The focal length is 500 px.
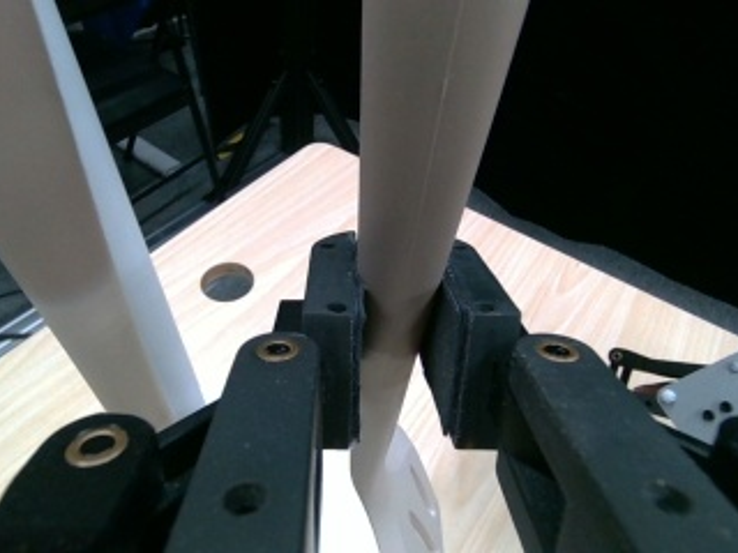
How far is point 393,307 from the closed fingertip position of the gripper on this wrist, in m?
0.02

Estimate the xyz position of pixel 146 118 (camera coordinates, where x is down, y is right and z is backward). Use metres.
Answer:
(-0.354, -0.498, -1.104)

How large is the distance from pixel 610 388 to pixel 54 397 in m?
0.42

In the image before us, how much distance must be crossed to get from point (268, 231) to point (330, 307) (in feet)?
1.50

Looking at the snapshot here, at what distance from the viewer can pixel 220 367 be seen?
0.41m

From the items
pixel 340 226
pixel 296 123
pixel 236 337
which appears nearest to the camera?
pixel 236 337

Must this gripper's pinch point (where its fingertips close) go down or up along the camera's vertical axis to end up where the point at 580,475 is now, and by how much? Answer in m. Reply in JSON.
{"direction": "down", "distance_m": 0.020}

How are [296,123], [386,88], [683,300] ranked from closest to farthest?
[386,88] < [683,300] < [296,123]

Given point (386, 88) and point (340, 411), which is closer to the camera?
point (386, 88)

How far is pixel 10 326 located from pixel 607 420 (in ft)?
4.58

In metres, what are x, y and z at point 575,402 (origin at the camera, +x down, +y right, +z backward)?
(0.016, 0.026, -0.065)

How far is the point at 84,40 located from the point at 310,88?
60.6cm

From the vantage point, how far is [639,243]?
138.5cm

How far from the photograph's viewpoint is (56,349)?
1.342 ft

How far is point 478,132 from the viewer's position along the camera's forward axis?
0.228ft

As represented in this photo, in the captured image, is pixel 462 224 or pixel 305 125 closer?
pixel 462 224

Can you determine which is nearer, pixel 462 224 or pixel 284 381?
pixel 284 381

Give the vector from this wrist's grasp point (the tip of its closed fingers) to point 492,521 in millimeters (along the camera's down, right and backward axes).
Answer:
(170, 80, -240)

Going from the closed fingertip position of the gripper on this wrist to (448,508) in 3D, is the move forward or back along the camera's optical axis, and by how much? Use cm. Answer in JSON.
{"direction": "forward", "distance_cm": 24.3}

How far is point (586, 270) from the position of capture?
0.54 metres

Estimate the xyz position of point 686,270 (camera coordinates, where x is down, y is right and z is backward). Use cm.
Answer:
(-1.6, 86.2, -137.8)

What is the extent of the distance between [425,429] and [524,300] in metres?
0.18

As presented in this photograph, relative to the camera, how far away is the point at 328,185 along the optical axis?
1.944 feet

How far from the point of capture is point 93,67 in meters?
1.12

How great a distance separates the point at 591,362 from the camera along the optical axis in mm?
73

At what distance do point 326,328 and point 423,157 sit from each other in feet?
0.10

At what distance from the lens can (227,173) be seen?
1469 mm
